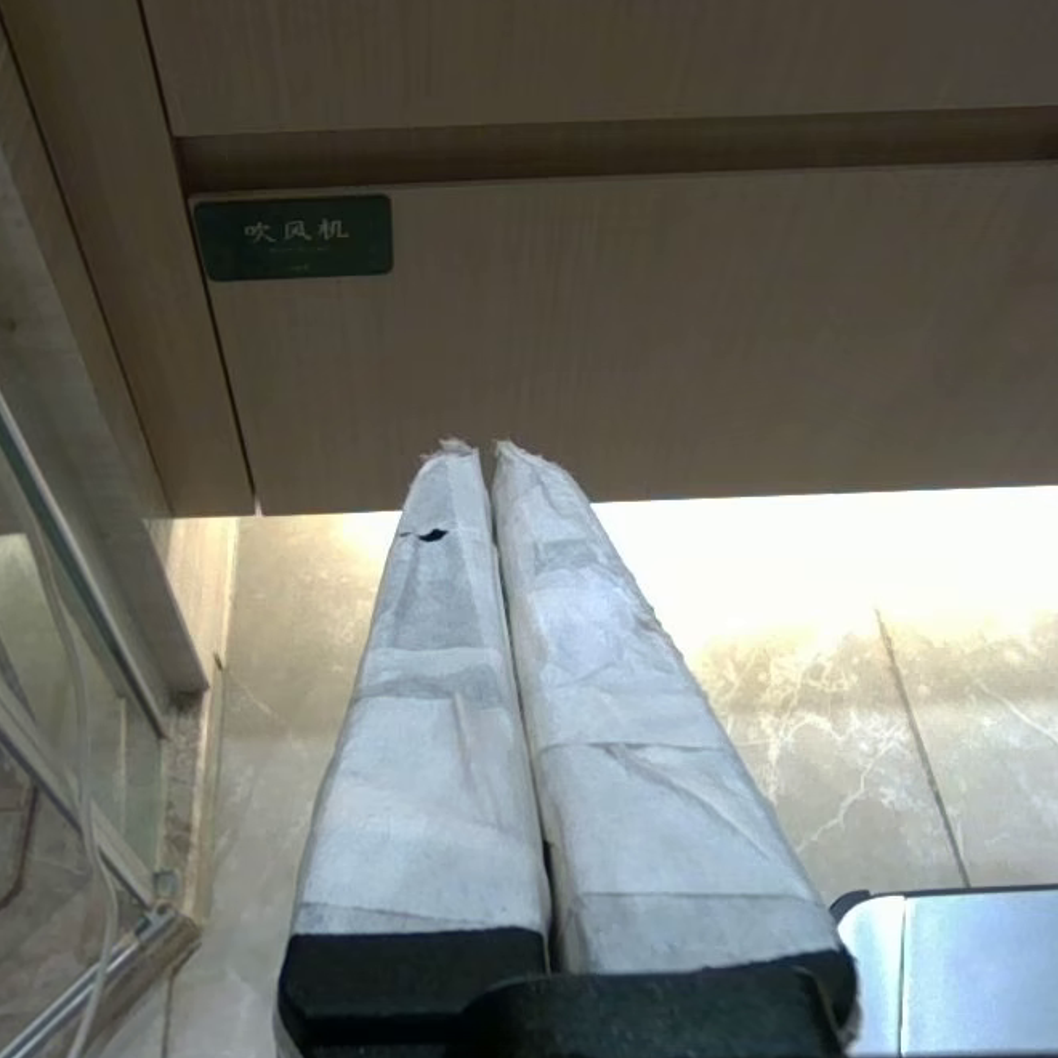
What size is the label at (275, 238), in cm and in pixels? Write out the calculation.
True size ≈ 10.3 cm
Edge pixels: (197, 242), (391, 234)
Apparent size = sqrt((391 - 197)^2 + (242 - 234)^2) = 194 px
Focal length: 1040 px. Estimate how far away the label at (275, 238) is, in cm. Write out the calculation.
Depth = focal length * true size / apparent size = 1040 * 10.3 / 194 = 55.2 cm
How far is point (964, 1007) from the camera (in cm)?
52.7
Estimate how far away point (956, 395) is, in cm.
66.6
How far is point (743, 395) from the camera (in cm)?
66.2
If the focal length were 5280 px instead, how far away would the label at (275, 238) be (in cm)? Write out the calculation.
Depth = focal length * true size / apparent size = 5280 * 10.3 / 194 = 280.3 cm
